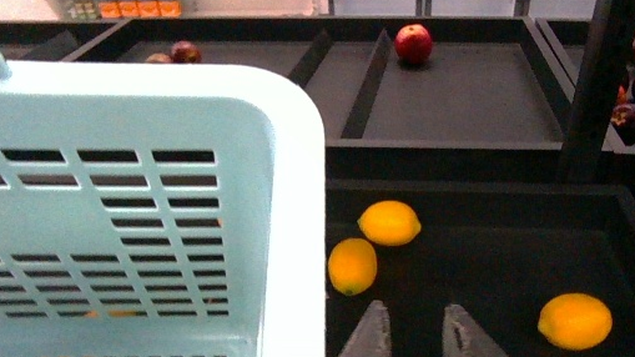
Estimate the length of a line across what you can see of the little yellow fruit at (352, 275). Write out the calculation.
Real size ~ 7.9 cm
Edge pixels: (352, 239), (352, 295)
Size in pixels = 295 - 239 = 56 px
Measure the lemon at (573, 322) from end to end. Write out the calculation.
Real size ~ 8.3 cm
Edge pixels: (539, 322), (611, 322)
Size in pixels = 611 - 539 = 72 px
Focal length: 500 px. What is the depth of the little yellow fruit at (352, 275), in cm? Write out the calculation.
Distance from the camera = focal length * real size / size in pixels = 500 * 7.9 / 56 = 70.5 cm
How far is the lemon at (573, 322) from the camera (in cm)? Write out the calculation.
Distance from the camera = focal length * real size / size in pixels = 500 * 8.3 / 72 = 57.6 cm
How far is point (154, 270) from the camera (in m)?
0.292
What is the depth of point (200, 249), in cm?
26.9
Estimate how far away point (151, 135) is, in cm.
20.4
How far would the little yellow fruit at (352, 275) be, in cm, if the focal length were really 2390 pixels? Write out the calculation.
Distance from the camera = focal length * real size / size in pixels = 2390 * 7.9 / 56 = 337.2 cm
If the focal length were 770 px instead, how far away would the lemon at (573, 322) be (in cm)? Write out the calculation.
Distance from the camera = focal length * real size / size in pixels = 770 * 8.3 / 72 = 88.8 cm
